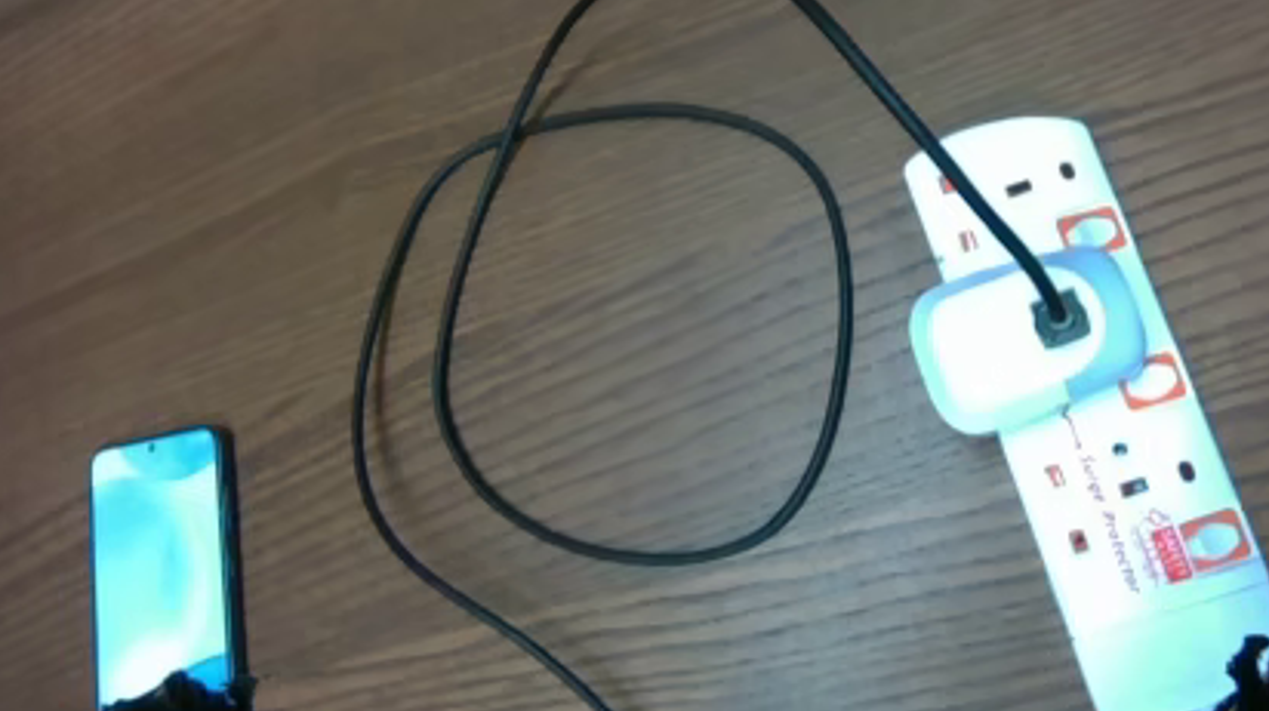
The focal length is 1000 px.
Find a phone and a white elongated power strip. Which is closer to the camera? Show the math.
Phone: at (164, 478), depth ≈ 45.0 cm
White elongated power strip: at (1135, 512), depth ≈ 32.1 cm
Compare the depths: 32.1 < 45.0
Answer: white elongated power strip
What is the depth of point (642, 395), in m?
0.402
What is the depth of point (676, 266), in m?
0.406
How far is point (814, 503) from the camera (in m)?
0.376
